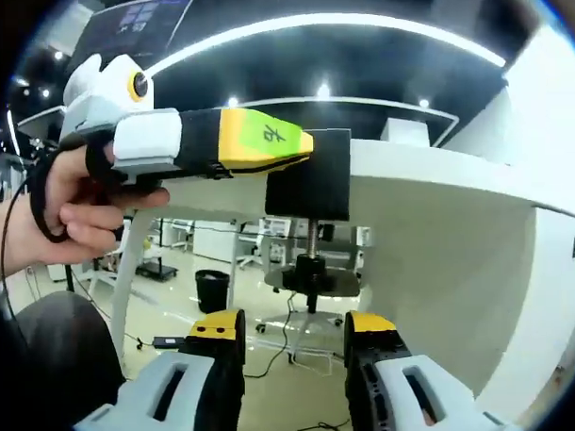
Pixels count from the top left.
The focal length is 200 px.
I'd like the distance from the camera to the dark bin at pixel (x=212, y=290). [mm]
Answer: 1185 mm
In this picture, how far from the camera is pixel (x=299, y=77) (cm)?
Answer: 239 cm
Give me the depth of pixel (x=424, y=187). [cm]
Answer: 11 cm
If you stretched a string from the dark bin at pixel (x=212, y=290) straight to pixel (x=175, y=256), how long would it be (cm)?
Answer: 180 cm
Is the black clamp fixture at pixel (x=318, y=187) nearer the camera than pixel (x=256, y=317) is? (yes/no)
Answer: yes
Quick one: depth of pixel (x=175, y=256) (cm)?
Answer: 256 cm
